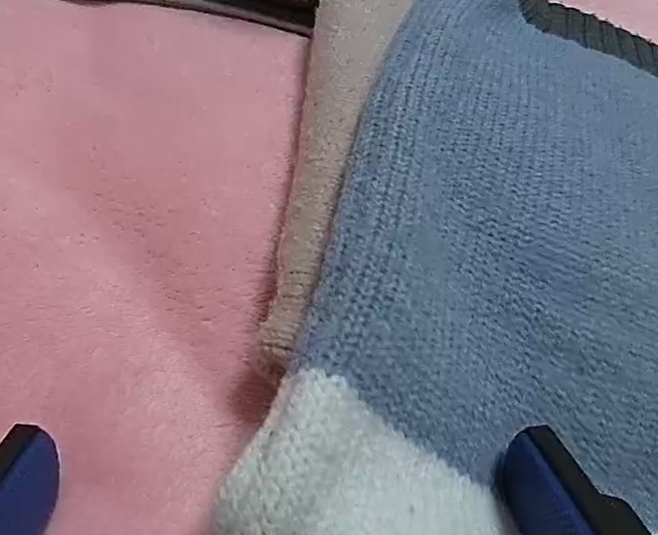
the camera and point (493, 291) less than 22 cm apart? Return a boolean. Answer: true
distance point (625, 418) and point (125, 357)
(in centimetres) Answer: Approximately 10.8 cm.
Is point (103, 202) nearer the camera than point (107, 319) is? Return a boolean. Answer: false
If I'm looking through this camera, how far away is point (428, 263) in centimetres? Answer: I'd say 12.0 cm.
